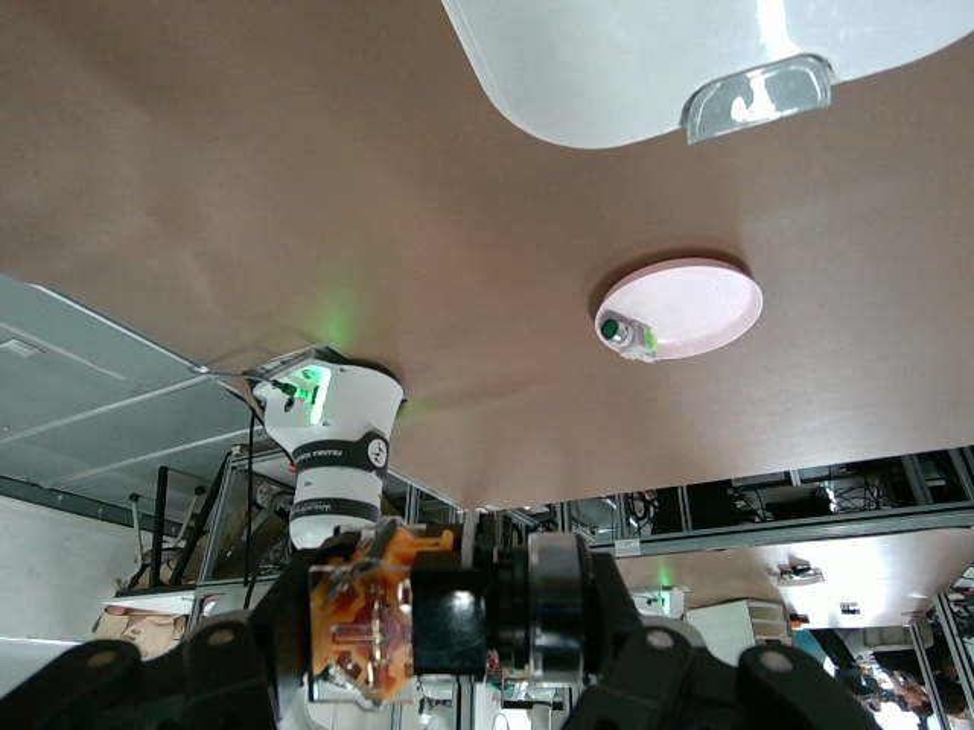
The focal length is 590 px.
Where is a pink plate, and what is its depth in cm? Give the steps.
Location: (697, 303)
Endpoints: (600, 308), (761, 308)
Span in the image = 761 − 600 = 161 px
Physical span ≈ 17.8 cm
Depth = focal length × physical span / span in the image = 590 × 17.8 / 161 = 65.2 cm
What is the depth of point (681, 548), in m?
1.809
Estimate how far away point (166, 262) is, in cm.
61.3
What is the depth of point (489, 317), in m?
0.701
